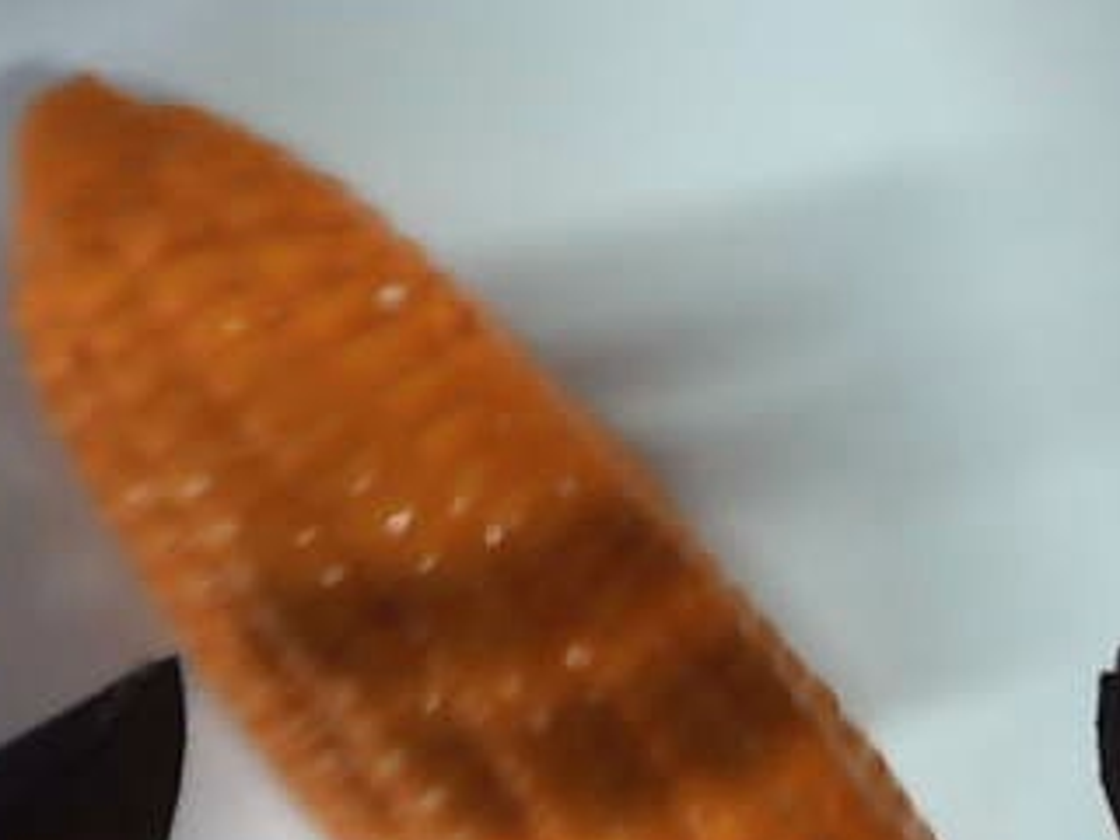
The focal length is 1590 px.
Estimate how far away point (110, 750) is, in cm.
11.2
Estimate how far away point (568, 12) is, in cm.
20.1
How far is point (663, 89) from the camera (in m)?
0.204
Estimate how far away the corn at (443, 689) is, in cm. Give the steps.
Real size ≈ 4.3 cm
Edges: (300, 792), (678, 521)
Apparent size = √((678 − 300)² + (792 − 521)²) = 465 px
Depth = focal length × real size / apparent size = 1590 × 4.3 / 465 = 14.7 cm
